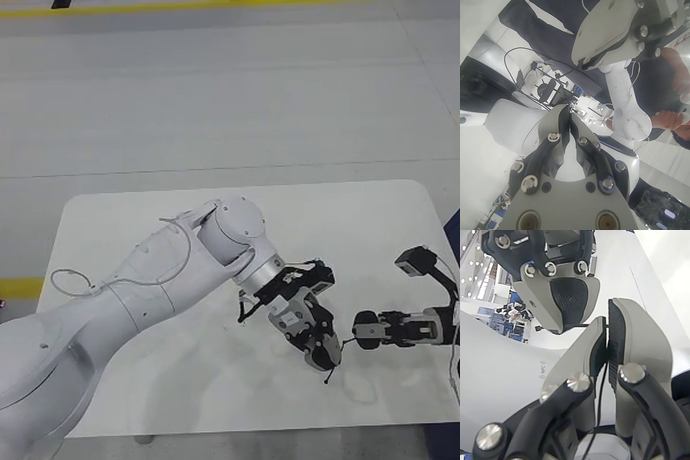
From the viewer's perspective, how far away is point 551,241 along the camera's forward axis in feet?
0.550

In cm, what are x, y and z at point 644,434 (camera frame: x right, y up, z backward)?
(2.4, -3.0, -8.2)

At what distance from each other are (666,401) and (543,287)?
0.108 meters

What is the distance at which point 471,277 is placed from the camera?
16.358ft

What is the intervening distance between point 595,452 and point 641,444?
46.0 cm

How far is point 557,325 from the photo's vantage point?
165 mm

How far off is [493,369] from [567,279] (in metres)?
0.299

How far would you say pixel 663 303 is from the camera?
1460 millimetres

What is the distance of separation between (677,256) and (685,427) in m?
0.403

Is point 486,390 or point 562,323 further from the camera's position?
point 486,390

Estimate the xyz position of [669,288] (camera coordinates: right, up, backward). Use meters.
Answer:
(0.173, 0.102, -0.403)

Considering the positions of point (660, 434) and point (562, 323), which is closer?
point (660, 434)

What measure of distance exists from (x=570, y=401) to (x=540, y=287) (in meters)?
0.095

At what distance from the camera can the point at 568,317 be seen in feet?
0.552

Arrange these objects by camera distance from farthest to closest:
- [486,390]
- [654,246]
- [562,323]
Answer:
1. [654,246]
2. [486,390]
3. [562,323]

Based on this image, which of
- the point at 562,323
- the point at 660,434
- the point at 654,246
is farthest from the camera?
the point at 654,246

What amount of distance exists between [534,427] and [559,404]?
0.010m

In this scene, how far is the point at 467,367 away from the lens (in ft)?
1.293

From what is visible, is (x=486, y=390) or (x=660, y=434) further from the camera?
(x=486, y=390)

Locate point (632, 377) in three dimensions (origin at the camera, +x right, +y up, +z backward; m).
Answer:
(0.021, -0.011, -0.084)

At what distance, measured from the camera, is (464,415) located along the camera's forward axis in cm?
38.4

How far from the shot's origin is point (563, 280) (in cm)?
16.2

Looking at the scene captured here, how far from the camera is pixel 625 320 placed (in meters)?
0.104
